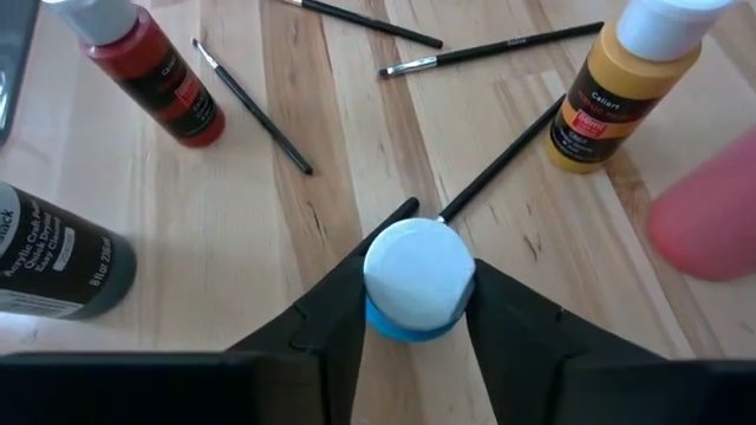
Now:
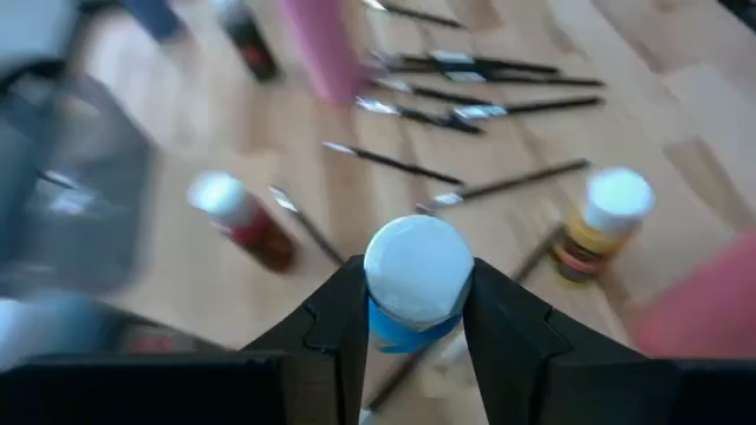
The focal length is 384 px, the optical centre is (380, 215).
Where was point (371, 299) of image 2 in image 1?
on the gripper
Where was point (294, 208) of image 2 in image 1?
[222, 69]
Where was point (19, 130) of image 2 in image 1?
out of view
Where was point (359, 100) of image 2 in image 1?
out of view
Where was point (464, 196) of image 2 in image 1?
[443, 61]
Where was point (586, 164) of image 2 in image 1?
[600, 29]
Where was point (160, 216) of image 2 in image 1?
[39, 75]
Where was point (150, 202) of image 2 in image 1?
[27, 57]
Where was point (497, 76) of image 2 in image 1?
out of view
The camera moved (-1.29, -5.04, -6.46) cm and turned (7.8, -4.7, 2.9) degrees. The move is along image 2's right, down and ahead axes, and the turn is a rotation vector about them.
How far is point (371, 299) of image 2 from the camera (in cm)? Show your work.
Same point in image 1: it moves with the camera, so can't triangulate
Estimated depth ≈ 9.2 cm
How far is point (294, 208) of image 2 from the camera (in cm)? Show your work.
Same point in image 1: (222, 69)
Lens distortion: small
Without the rotation = (222, 69) rotated by (-7.8, 4.7, -2.9) degrees = (258, 136)
Parallax in y = 136 − 208 = -72 px
Pixels from centre = 136 − 215 = -79 px
Depth = (focal length × move down − pixels from centre × move ahead) / parallax = (384 × (-5.04) − (-79) × (-6.46)) / (-72) = (-1935.36 − 510.34) / (-72) = -2445.7 / (-72) = 34.0 cm
